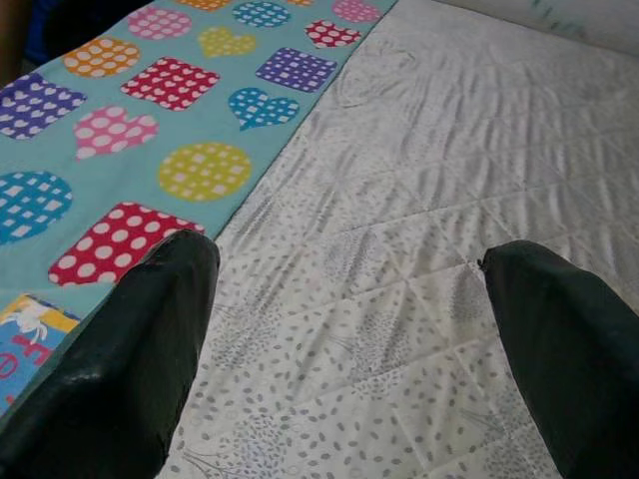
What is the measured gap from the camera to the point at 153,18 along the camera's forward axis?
2.833 feet

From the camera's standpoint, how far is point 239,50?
0.83 meters

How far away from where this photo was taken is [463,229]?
0.59 meters

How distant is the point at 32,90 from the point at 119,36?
216 millimetres

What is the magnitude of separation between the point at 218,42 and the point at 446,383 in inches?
30.27

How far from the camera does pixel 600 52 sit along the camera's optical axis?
3.514 ft

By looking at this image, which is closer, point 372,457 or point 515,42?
point 372,457

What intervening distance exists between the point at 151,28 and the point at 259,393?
78.0 cm

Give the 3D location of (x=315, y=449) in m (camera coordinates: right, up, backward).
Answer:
(-0.004, -0.200, -0.383)

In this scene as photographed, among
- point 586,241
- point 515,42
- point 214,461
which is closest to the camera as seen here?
point 214,461

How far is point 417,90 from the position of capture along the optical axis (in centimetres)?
81.8

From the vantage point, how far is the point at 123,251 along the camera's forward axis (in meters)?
0.50

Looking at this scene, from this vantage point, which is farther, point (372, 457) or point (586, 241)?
point (586, 241)

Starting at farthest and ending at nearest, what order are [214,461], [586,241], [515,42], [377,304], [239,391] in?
[515,42]
[586,241]
[377,304]
[239,391]
[214,461]

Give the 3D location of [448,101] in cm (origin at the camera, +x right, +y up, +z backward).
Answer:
(25.6, 26.7, -80.7)

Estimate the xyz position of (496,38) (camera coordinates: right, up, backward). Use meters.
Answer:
(0.450, 0.502, -1.033)

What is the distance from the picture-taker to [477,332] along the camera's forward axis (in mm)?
482

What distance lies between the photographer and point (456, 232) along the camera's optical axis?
58.0cm

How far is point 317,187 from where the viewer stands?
607mm

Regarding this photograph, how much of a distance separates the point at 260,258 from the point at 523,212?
408 mm

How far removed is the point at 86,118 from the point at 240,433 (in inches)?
21.51

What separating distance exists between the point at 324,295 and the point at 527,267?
41.3 cm

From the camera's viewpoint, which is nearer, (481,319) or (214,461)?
(214,461)
